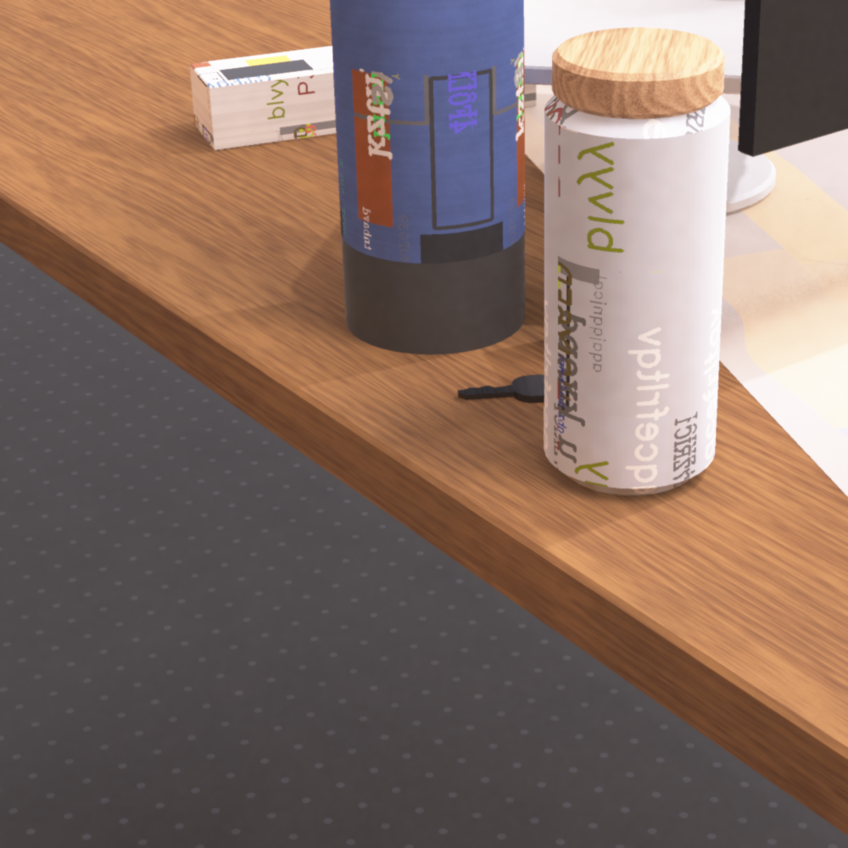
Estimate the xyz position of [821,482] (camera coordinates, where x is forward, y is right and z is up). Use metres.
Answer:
(0.702, 0.141, -0.021)

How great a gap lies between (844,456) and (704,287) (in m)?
0.10

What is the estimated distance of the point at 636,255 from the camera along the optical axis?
0.65m

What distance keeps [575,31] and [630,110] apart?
0.24m

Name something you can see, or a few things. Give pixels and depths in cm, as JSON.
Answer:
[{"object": "key", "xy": [517, 389], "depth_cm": 76.8}]

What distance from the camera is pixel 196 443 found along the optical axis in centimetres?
206.0

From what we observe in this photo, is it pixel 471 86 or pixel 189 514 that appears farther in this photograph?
pixel 189 514

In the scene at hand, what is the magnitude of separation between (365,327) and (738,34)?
207 mm

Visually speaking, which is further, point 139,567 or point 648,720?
point 139,567

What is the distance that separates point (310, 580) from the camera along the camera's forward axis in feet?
5.95

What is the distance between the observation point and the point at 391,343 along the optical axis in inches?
31.82

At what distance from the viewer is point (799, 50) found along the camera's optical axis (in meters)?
0.72

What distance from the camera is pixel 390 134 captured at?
766mm

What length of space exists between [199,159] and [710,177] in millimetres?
435

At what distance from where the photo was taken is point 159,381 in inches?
86.49

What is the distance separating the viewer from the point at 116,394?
2.17 metres

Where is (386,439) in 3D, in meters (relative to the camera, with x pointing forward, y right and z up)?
(0.740, -0.014, -0.006)

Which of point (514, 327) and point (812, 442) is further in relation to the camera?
point (514, 327)
